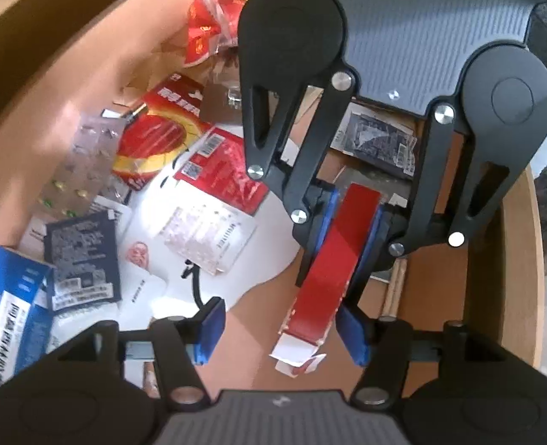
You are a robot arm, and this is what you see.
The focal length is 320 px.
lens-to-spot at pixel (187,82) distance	27.7 cm
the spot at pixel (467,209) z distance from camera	10.6 cm
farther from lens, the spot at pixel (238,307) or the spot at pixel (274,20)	The spot at pixel (238,307)
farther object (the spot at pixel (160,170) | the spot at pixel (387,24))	The spot at pixel (160,170)
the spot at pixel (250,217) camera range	24.2 cm
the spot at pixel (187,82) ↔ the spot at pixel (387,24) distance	24.7 cm
